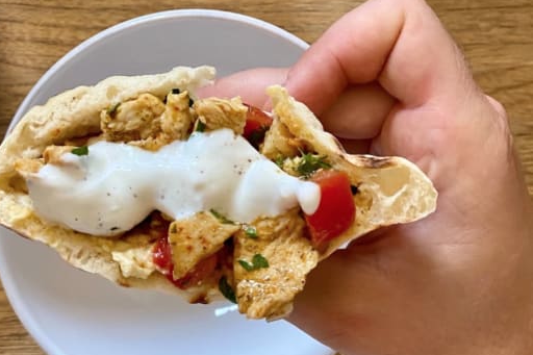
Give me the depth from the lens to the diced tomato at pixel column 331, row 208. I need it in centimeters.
About 36.1 centimeters.
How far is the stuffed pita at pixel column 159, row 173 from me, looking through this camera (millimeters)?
About 370 millimeters.
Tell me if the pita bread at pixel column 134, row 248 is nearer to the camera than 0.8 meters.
Yes.
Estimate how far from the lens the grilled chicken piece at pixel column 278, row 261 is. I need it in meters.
About 0.363 meters.
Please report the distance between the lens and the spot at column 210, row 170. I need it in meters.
About 0.367 meters.
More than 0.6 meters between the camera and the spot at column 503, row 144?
No.
